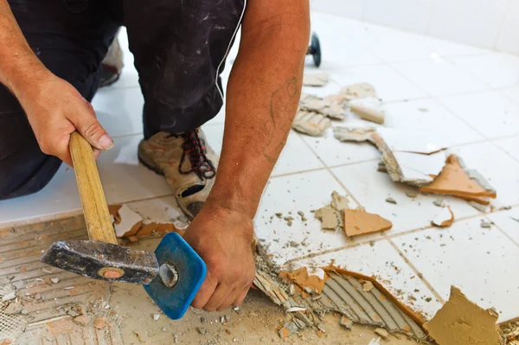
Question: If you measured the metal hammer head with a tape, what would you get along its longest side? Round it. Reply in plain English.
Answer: A ruler laid along the metal hammer head would read about 13 cm.

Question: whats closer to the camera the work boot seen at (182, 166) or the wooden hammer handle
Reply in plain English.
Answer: The work boot seen at (182, 166) and the wooden hammer handle differ in depth, and the closer of them is the wooden hammer handle.

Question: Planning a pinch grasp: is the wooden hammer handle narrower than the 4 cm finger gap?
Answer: yes

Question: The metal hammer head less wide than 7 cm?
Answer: yes

